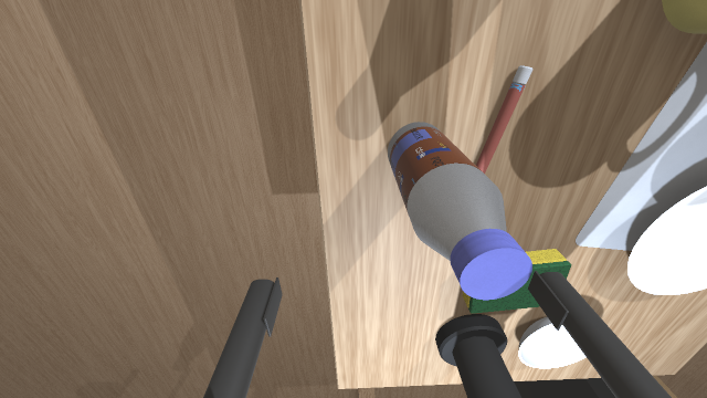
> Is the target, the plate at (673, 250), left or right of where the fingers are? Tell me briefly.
Right, no doubt.
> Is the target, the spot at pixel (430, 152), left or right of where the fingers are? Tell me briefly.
Right, no doubt.
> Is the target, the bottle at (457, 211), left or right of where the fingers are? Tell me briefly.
Right, no doubt.
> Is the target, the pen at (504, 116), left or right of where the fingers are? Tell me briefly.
Right, no doubt.
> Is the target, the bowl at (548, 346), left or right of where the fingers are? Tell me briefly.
Right, no doubt.
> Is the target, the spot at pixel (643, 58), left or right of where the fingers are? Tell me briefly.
Right, no doubt.
